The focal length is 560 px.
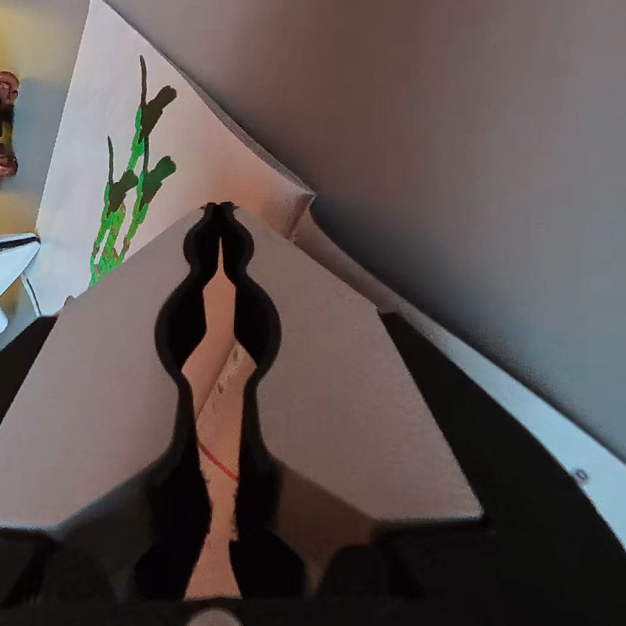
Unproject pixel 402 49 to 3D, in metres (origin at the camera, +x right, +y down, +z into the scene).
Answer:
(0.020, -0.061, 0.127)

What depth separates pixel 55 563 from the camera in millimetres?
59

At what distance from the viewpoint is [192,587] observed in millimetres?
185

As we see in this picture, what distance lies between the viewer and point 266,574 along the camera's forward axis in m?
0.160

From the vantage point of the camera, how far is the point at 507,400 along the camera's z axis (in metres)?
0.113

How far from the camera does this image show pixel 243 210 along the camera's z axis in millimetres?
125

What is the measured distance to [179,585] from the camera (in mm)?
185

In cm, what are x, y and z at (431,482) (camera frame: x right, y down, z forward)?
(1.4, 2.0, 7.4)

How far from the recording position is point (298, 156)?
0.152 meters

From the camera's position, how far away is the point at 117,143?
9.04 inches

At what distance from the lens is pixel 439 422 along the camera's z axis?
82 mm
